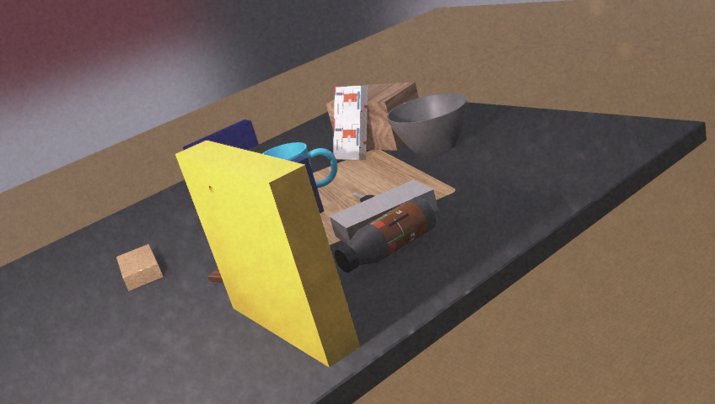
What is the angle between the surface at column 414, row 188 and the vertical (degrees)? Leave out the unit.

90

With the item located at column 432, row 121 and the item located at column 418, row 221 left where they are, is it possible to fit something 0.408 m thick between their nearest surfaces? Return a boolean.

false

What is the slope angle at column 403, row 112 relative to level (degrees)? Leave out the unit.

74

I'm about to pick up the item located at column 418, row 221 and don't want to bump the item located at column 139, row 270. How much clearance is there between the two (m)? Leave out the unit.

0.271

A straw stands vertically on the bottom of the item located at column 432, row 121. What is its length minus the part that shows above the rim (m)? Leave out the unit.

0.064

